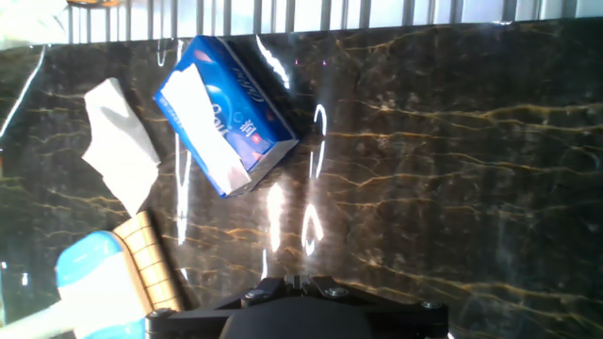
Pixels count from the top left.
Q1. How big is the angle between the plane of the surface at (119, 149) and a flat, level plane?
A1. 23 deg

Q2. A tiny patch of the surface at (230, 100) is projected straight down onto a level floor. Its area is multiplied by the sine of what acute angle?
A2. 80 deg

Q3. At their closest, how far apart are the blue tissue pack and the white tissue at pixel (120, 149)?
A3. 74 mm

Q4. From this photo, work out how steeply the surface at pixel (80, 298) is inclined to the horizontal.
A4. 6 deg

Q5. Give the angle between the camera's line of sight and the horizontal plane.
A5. 60 deg

